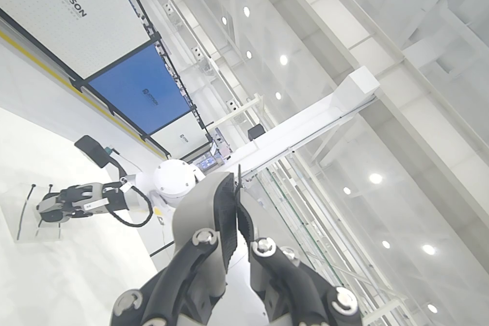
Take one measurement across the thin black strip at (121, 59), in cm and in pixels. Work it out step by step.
True span ≈ 77.3 cm
Endpoints: (88, 82), (159, 35)
Apparent span = √((159 − 88)² + (82 − 35)²) = 85 px
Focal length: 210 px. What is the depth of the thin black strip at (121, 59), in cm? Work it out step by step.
Depth = focal length × true span / apparent span = 210 × 77.3 / 85 = 191.0 cm
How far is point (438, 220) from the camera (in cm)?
306.5
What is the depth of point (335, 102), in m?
3.089
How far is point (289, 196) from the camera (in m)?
5.387
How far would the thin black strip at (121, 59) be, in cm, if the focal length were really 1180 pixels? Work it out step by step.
Depth = focal length × true span / apparent span = 1180 × 77.3 / 85 = 1073.1 cm
